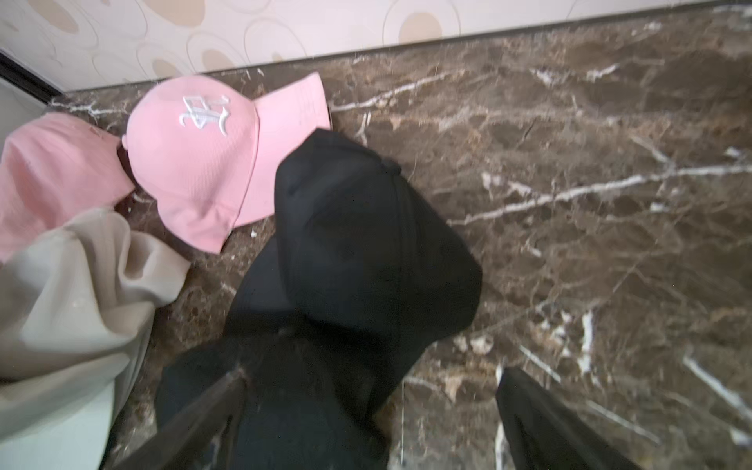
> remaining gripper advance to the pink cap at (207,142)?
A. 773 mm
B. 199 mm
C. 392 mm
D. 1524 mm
B. 199 mm
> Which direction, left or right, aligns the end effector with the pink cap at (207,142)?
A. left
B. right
A. left
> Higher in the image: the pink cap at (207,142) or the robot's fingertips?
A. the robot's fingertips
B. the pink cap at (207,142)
B. the pink cap at (207,142)
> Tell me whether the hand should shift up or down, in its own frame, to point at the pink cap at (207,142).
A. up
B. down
A. up
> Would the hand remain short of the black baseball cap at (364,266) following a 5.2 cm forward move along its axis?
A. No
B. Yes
B. Yes
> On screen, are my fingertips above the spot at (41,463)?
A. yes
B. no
A. yes
